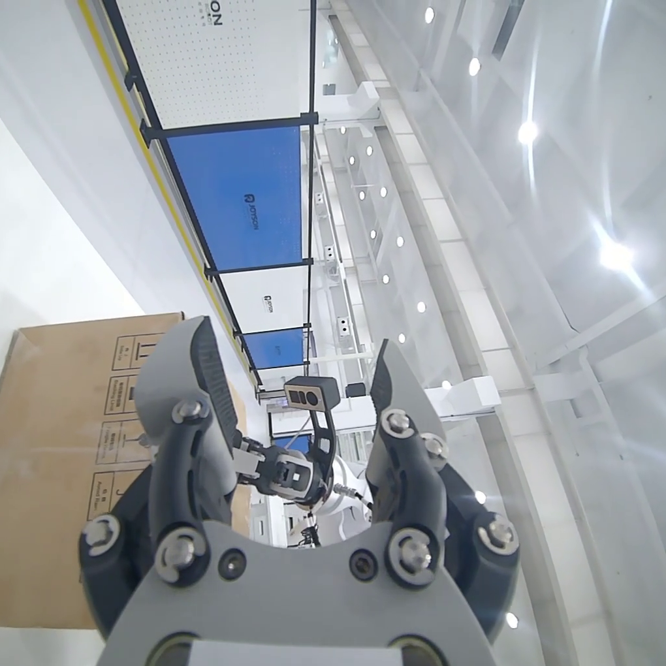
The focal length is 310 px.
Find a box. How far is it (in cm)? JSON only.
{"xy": [60, 453], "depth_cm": 22.9}
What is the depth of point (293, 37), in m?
1.628
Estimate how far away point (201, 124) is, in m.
2.021
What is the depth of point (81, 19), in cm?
132.8
